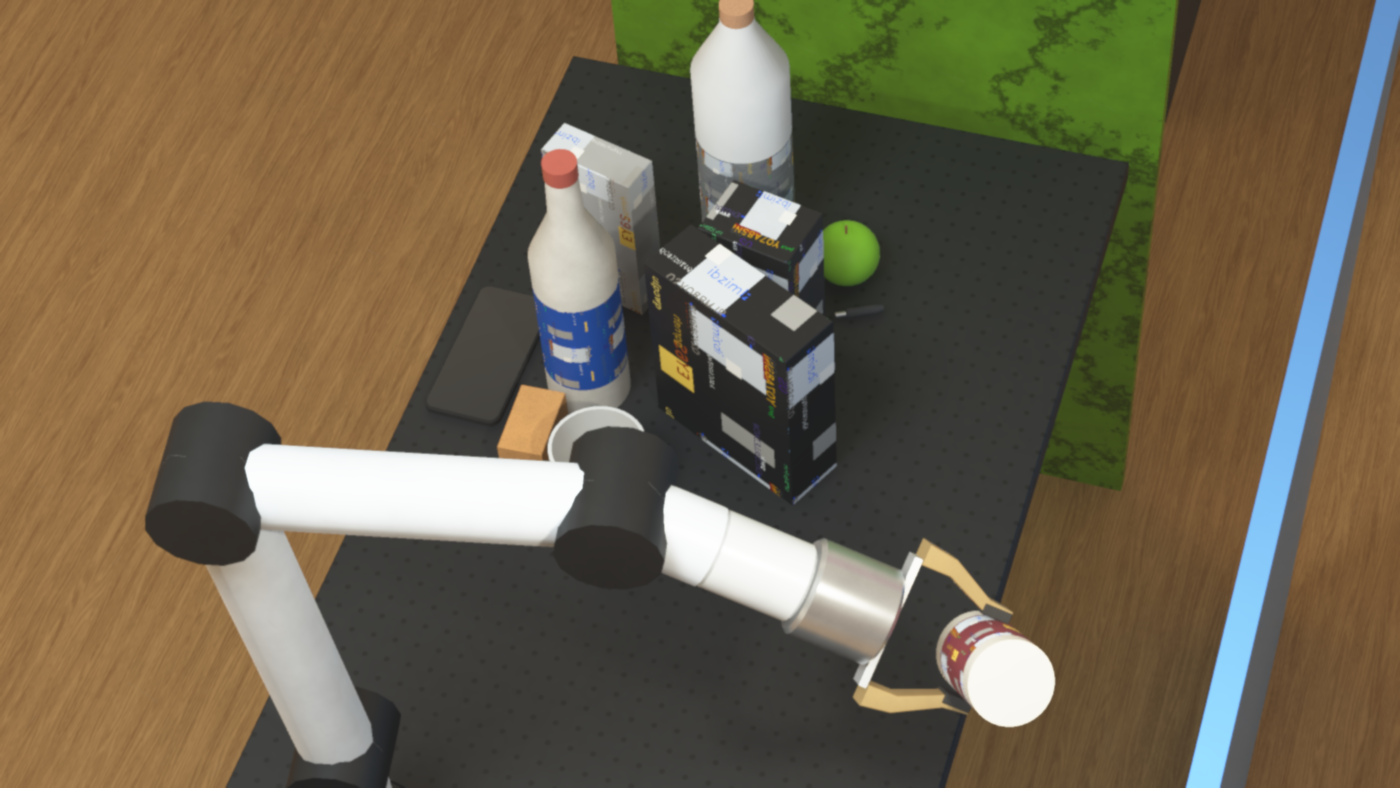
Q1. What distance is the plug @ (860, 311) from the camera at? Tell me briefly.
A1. The camera depth at the plug @ (860, 311) is 2.60m.

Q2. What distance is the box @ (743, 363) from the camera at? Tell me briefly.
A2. The camera depth at the box @ (743, 363) is 2.37m.

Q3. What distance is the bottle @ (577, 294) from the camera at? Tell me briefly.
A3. The camera depth at the bottle @ (577, 294) is 2.41m.

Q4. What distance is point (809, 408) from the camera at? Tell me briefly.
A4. The camera depth at point (809, 408) is 2.39m.

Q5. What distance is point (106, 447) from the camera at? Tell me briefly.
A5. The camera depth at point (106, 447) is 3.47m.

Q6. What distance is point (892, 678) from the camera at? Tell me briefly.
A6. The camera depth at point (892, 678) is 2.36m.

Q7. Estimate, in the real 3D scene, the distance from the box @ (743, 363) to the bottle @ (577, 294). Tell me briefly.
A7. Between the box @ (743, 363) and the bottle @ (577, 294), the distance is 0.16m.

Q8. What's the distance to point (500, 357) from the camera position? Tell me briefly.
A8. Point (500, 357) is at a depth of 2.58m.

